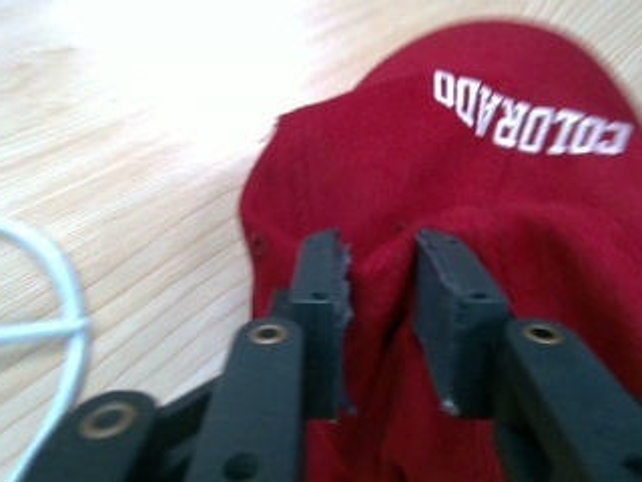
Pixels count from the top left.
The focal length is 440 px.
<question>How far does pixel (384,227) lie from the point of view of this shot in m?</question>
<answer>0.148 meters</answer>
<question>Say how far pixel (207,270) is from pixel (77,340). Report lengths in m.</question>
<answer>0.052 meters</answer>
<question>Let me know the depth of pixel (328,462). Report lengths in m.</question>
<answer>0.110 meters</answer>
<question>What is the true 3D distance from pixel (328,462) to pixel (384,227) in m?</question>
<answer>0.074 meters</answer>
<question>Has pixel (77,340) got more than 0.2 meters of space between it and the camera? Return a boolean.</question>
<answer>False</answer>
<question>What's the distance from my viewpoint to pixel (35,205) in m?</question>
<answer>0.194 meters</answer>
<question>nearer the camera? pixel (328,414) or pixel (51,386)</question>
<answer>Pixel (328,414)</answer>
